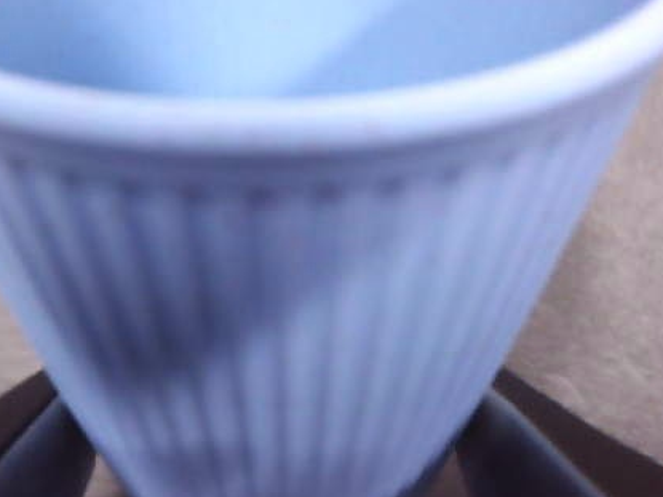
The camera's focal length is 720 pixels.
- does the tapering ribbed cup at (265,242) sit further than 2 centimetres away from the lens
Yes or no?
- Yes
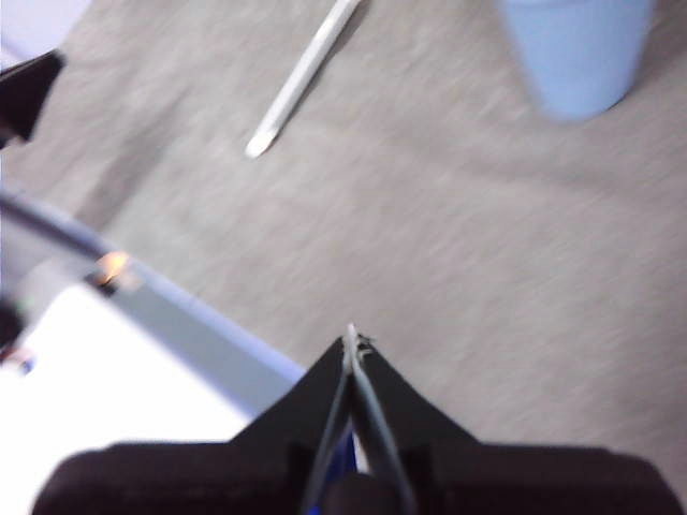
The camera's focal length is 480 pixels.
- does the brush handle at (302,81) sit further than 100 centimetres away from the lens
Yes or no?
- No
